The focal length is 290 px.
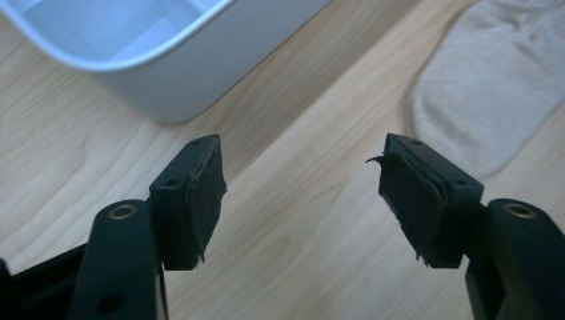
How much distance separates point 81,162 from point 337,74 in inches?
6.91

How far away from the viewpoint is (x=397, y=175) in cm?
9.7

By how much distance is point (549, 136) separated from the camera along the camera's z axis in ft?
0.627

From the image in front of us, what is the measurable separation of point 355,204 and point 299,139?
2.12 inches

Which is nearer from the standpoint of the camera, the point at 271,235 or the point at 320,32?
the point at 271,235

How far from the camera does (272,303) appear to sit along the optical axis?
0.544ft

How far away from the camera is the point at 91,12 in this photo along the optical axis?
0.200m

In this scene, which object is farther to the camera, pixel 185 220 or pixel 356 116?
pixel 356 116

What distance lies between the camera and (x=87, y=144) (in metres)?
0.183

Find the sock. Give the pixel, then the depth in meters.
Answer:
(497, 80), 0.199 meters

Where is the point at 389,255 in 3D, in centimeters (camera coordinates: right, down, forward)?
(6.4, 5.7, 17.3)

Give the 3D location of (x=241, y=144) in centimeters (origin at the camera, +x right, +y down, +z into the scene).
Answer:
(-2.6, -1.0, 18.5)

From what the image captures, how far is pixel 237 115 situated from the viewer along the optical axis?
0.621ft

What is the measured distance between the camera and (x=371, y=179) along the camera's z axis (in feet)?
0.598

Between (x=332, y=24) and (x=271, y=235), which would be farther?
(x=332, y=24)

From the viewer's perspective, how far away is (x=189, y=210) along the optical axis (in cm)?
7.6

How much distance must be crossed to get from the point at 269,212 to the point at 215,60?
92 mm

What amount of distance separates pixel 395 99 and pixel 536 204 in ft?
0.361
